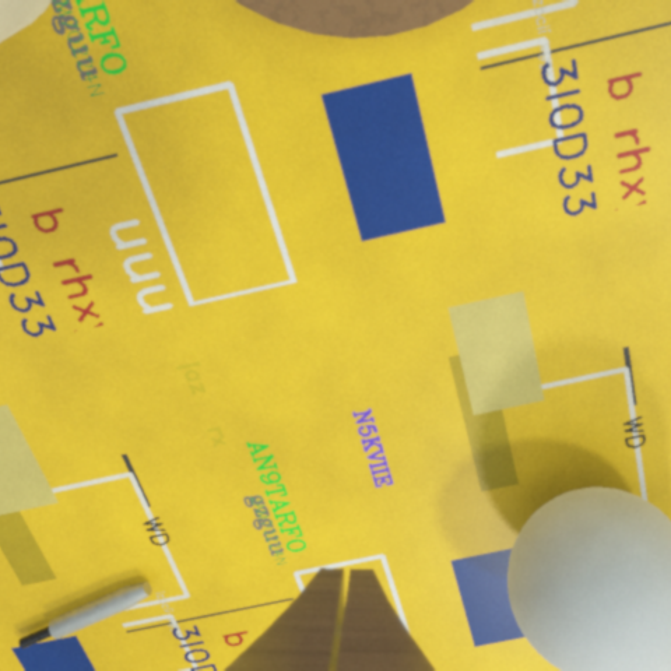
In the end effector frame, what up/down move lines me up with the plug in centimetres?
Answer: Down 10.1 cm
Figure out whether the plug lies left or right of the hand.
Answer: Left
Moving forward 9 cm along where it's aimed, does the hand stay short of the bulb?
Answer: No
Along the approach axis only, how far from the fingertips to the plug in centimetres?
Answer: About 10.4 cm
